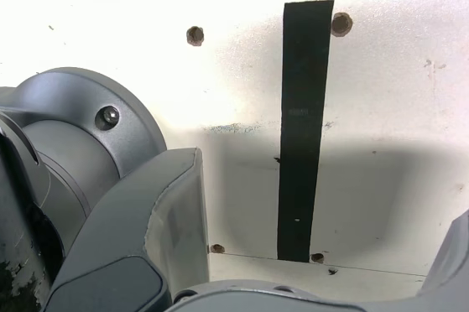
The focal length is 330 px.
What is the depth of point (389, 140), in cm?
15.8
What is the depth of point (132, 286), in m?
0.067
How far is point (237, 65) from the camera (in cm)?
15.6
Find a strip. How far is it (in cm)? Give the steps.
Location: (302, 130)
Opposite edges: (281, 127), (320, 131)
Apparent size = √((320 - 281)² + (131 - 127)²) = 39 px
Physical size ≈ 1.9 cm
Depth = focal length × physical size / apparent size = 330 × 1.9 / 39 = 16.1 cm
